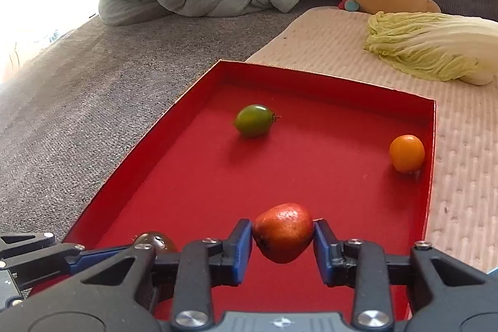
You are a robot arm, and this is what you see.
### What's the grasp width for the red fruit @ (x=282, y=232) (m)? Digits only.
0.027

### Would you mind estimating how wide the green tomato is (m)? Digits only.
0.032

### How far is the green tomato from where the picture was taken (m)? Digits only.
0.281

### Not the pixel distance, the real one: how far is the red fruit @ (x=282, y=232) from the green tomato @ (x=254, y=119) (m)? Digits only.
0.166

